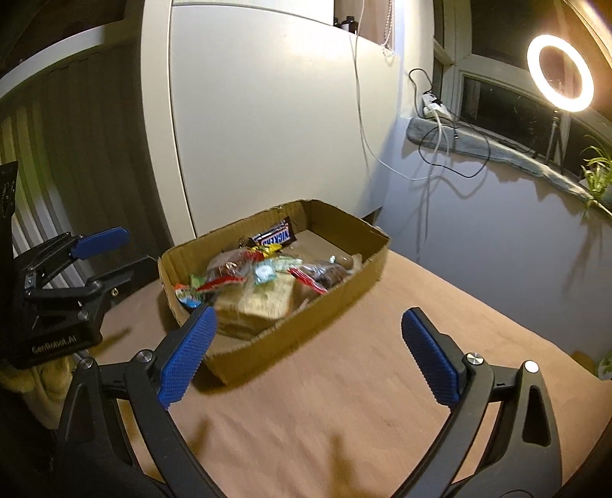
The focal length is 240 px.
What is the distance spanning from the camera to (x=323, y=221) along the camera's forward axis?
0.384 m

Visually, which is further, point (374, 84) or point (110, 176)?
point (374, 84)

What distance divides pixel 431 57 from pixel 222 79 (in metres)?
0.869

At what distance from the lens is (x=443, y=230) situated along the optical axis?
65.7 cm

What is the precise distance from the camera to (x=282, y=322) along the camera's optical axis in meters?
0.187

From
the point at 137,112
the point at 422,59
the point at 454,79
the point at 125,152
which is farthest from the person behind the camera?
the point at 454,79

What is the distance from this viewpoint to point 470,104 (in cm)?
93.6

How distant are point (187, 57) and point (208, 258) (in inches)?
11.03

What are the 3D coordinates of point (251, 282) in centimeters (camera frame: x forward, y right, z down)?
(24.9, -6.1, 4.5)

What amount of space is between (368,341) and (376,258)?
97 mm

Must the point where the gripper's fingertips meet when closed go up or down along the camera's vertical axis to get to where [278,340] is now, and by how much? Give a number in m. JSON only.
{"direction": "down", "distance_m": 0.053}

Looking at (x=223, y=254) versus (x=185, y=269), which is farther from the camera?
(x=185, y=269)

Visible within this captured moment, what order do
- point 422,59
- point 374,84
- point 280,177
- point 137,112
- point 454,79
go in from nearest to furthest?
1. point 137,112
2. point 280,177
3. point 374,84
4. point 422,59
5. point 454,79

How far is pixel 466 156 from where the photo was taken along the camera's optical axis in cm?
51.5

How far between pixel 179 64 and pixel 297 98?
0.217 metres

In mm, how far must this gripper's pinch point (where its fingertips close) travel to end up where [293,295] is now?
124

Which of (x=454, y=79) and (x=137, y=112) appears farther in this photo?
(x=454, y=79)

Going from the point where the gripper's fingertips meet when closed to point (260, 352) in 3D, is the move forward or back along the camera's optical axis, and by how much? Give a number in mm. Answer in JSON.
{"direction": "forward", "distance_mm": 59}

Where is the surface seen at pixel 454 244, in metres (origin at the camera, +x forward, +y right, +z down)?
(0.640, 0.466, 0.010)

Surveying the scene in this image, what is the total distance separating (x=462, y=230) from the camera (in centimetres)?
60.4

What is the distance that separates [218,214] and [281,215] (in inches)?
4.09

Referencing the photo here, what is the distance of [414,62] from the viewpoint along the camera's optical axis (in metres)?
0.551

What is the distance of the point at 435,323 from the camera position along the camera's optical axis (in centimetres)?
25.0

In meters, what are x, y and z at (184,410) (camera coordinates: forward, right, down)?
(0.159, -0.118, 0.162)

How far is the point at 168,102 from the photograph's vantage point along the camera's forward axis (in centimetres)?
21.7

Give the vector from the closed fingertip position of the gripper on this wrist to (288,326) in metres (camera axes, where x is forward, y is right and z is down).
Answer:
(0.069, -0.017, 0.039)

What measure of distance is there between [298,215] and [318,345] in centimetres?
22.1
